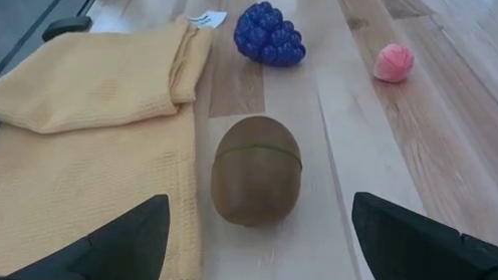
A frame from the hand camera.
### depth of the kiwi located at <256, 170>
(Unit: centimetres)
Maybe 17.0 centimetres.

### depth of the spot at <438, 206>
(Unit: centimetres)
Maybe 19.1 centimetres.

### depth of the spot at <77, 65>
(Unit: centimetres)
Maybe 30.7 centimetres.

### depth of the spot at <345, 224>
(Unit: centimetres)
Maybe 19.0 centimetres.

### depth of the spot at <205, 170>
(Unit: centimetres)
Maybe 22.7 centimetres.

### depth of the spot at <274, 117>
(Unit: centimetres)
Maybe 25.6 centimetres.

